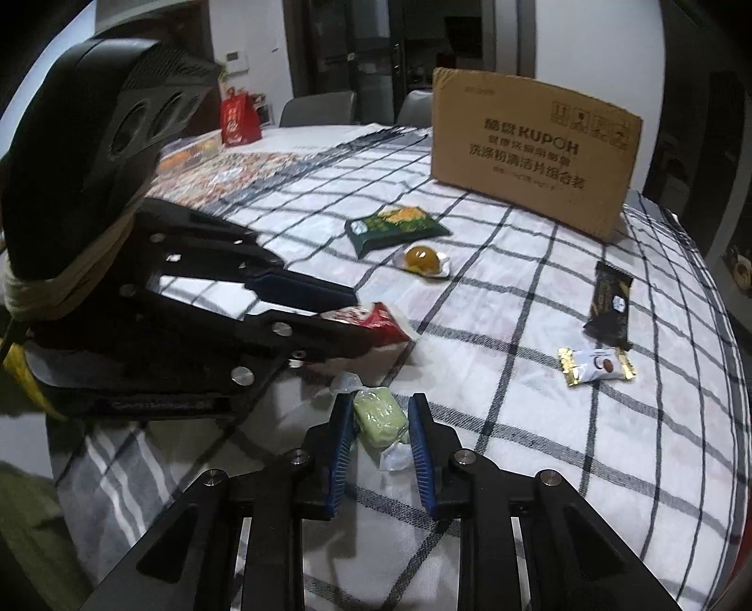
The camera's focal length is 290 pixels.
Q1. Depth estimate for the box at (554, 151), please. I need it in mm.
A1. It's about 213 millimetres away.

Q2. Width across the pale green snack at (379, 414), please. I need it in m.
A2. That'd be about 0.018 metres.

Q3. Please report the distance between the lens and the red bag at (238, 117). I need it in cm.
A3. About 65.8 centimetres from the camera.

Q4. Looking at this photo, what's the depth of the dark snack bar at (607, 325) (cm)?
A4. The camera is 15.8 centimetres from the dark snack bar at (607, 325).

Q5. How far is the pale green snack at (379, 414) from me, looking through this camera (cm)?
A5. The camera is 11.5 centimetres from the pale green snack at (379, 414).

